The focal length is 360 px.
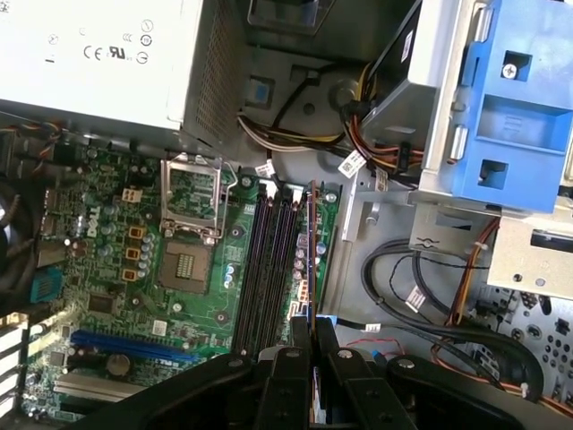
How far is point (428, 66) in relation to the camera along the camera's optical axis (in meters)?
0.147

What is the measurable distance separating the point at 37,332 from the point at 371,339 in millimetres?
294

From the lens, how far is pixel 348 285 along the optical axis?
31.8 cm

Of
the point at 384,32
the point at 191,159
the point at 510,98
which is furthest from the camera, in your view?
the point at 191,159

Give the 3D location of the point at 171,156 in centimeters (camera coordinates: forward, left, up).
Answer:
(30.4, 9.9, 5.4)

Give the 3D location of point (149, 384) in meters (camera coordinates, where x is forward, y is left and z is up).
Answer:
(0.311, 0.122, -0.147)

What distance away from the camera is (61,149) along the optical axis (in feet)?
0.919

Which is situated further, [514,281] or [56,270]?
[56,270]

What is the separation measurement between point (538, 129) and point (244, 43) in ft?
0.658

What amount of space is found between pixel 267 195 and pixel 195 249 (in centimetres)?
7.7

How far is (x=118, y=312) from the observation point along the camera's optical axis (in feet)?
1.007

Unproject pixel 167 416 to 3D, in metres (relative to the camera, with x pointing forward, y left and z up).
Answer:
(0.083, 0.028, -0.047)

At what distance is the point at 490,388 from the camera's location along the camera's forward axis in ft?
0.309

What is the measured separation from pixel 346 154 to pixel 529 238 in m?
0.162

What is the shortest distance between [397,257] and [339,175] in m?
0.090

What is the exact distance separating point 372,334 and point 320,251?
92mm

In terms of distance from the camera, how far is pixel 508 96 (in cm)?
13.9

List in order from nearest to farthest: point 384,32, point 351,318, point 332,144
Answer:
point 384,32 < point 332,144 < point 351,318

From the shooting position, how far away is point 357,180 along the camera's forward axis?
30.1 centimetres

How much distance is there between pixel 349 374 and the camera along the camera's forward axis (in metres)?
0.101

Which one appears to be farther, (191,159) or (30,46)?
(191,159)

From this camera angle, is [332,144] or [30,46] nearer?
[30,46]

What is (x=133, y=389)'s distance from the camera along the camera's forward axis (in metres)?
0.304
